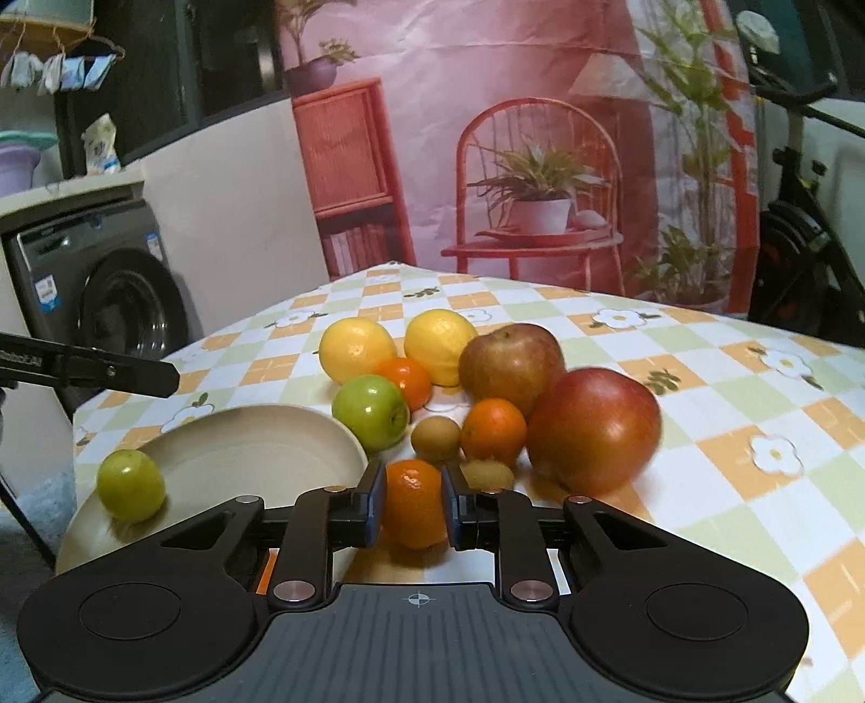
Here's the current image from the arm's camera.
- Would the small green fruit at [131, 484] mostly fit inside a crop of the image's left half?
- yes
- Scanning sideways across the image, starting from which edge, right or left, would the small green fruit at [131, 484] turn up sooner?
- left
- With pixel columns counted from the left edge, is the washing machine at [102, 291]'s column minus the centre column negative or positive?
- negative
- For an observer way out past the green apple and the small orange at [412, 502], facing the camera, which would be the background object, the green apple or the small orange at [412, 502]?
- the small orange
